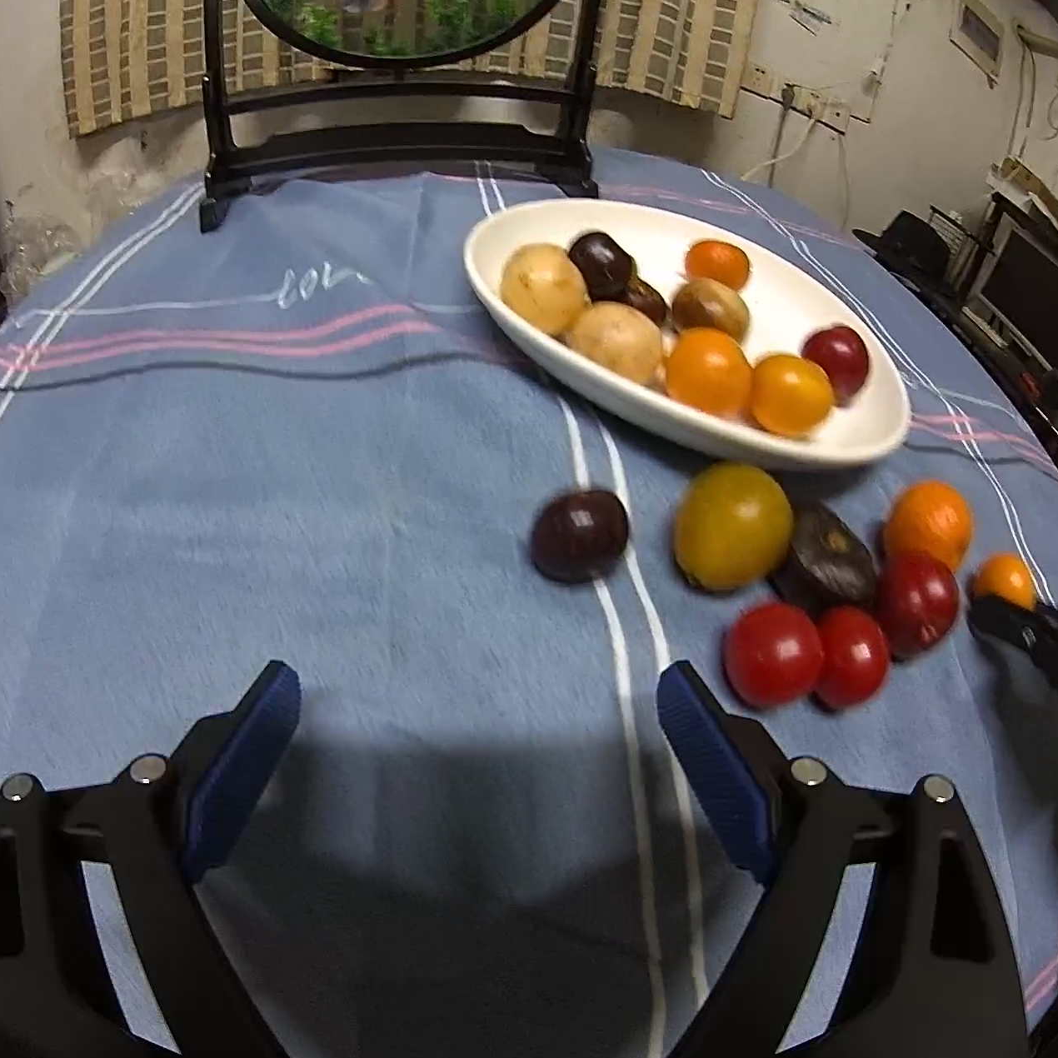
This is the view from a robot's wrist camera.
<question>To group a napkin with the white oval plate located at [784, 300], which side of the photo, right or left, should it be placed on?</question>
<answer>Right</answer>
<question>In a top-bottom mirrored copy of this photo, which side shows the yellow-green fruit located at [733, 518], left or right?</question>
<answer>Right</answer>
